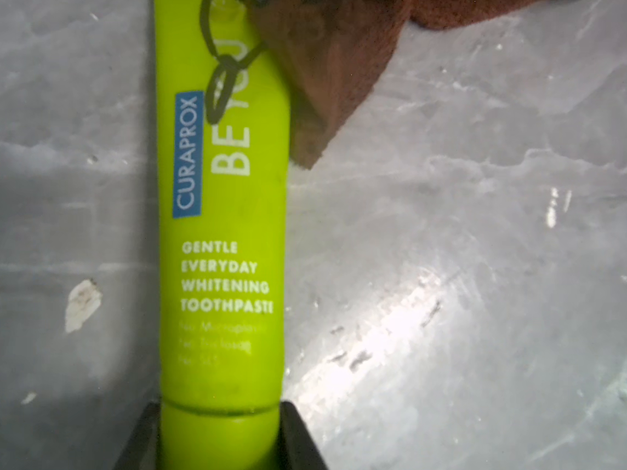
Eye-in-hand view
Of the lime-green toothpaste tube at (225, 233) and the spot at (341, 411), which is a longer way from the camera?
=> The farther one is the spot at (341, 411).
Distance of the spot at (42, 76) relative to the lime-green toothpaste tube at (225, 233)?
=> Close to 7.1 cm.
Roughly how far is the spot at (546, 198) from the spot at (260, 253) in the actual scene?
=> Somewhere around 10.0 cm.
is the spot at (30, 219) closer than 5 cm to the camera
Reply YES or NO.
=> NO
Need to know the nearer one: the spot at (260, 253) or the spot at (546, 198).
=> It looks like the spot at (260, 253) is nearer.
